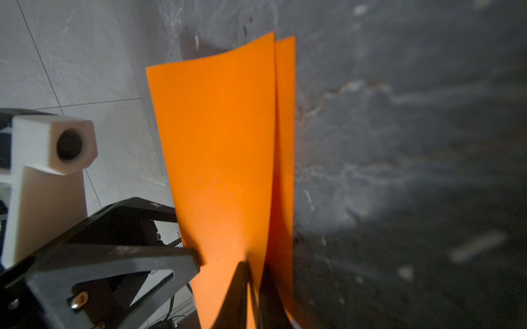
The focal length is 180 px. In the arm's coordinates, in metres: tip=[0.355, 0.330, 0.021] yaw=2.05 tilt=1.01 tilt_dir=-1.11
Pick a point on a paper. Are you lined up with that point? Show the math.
Paper: at (223, 143)
Where the gripper would land if lowered straight down: (260, 264)
Gap right in the image ≈ -0.015 m
Gap up in the image ≈ 0.060 m
Image right, in the arm's axes = (cos(yaw), sin(yaw)) = (cos(2.05), sin(2.05)) = (-0.461, 0.887)
Image up, in the arm's axes = (-sin(yaw), cos(yaw)) = (-0.887, -0.461)
Move = gap right × image right + gap up × image up = -0.015 × (-0.461, 0.887) + 0.060 × (-0.887, -0.461) = (-0.046, -0.041) m
Target = tip + move = (0.355, 0.330) + (-0.046, -0.041) = (0.309, 0.289) m
Length of the move = √((-0.046)² + (-0.041)²) = 0.062 m
Lined up (within 0.02 m)? 0.062 ≥ 0.02, so no
